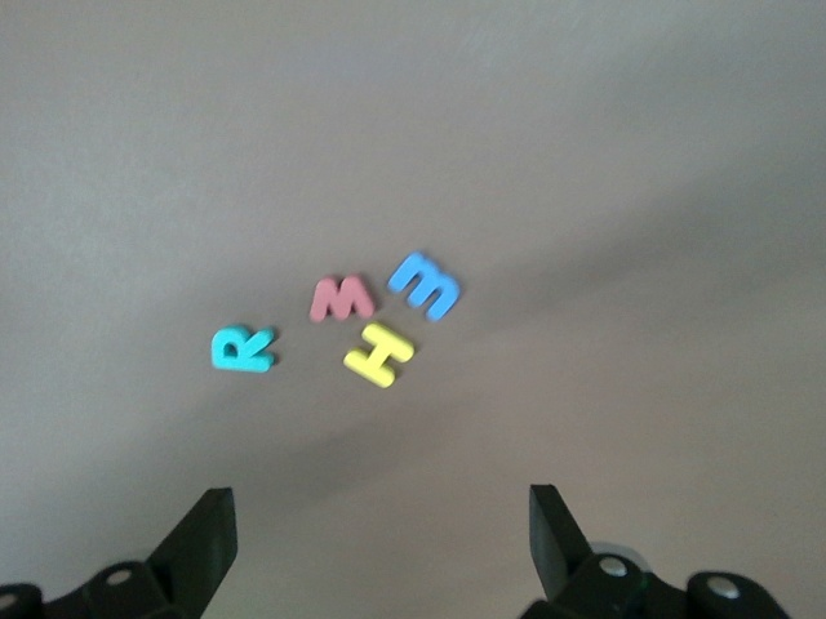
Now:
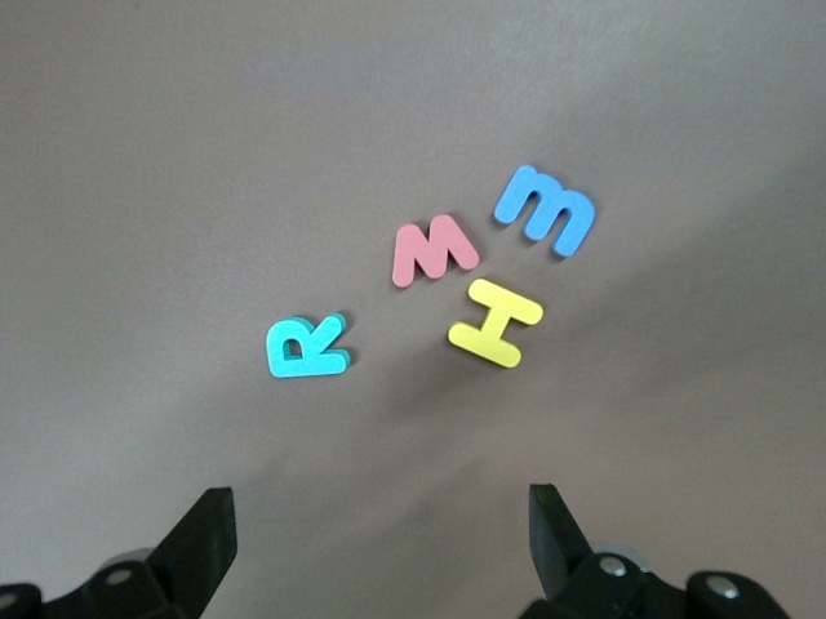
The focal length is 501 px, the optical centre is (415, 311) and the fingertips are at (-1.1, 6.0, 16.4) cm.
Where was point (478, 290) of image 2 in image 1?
[370, 331]
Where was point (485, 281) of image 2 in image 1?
[376, 326]
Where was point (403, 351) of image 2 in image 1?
[311, 364]
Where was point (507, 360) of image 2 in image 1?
[383, 382]
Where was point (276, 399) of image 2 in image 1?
[213, 383]
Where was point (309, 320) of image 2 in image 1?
[246, 330]
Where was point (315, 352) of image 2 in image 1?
[247, 355]
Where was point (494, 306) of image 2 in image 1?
[380, 343]
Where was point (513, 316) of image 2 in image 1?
[391, 353]
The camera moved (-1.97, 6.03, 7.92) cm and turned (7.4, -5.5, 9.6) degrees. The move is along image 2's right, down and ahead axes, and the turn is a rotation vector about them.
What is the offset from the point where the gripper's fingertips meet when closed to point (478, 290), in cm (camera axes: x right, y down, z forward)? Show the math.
In image 1: (370, 331)
Lens distortion: small
Corrected for the turn = (370, 331) rotated by (-7.4, 5.5, -9.6) degrees = (427, 399)
Parallax in y = 399 − 290 = 109 px
Pixels from centre = 399 − 311 = 88 px
Depth = (focal length × move down − pixels from centre × move ahead) ÷ parallax = (501 × 6.03 − 88 × 7.92) ÷ 109 = (3021.03 − 696.96) ÷ 109 = 2324.07 ÷ 109 = 21.3 cm
Right of the camera = (x − centre x) × depth ÷ focal length = (478 − 415) × 21.3 ÷ 501 = 2.7 cm
Down from the camera = (y − centre y) × depth ÷ focal length = (290 − 311) × 21.3 ÷ 501 = -0.9 cm
Offset = (right, down, depth) − fingertips = (2.7, -0.9, 21.3) − (-1.1, 6.0, 16.4) = (3.8, -6.9, 4.9) cm
Would closing now pinch that exact spot? no
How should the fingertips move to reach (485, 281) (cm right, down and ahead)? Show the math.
In image 1: (376, 326)
Lens distortion: small
Corrected for the turn = (376, 326) rotated by (-7.4, 5.5, -9.6) degrees = (432, 393)
Parallax in y = 393 − 281 = 112 px
Pixels from centre = 393 − 311 = 82 px
Depth = (focal length × move down − pixels from centre × move ahead) ÷ parallax = (501 × 6.03 − 82 × 7.92) ÷ 112 = (3021.03 − 649.44) ÷ 112 = 2371.59 ÷ 112 = 21.2 cm
Right of the camera = (x − centre x) × depth ÷ focal length = (485 − 415) × 21.2 ÷ 501 = 3.0 cm
Down from the camera = (y − centre y) × depth ÷ focal length = (281 − 311) × 21.2 ÷ 501 = -1.3 cm
Offset = (right, down, depth) − fingertips = (3.0, -1.3, 21.2) − (-1.1, 6.0, 16.4) = (4.1, -7.3, 4.8) cm
Would closing now pinch that exact spot? no
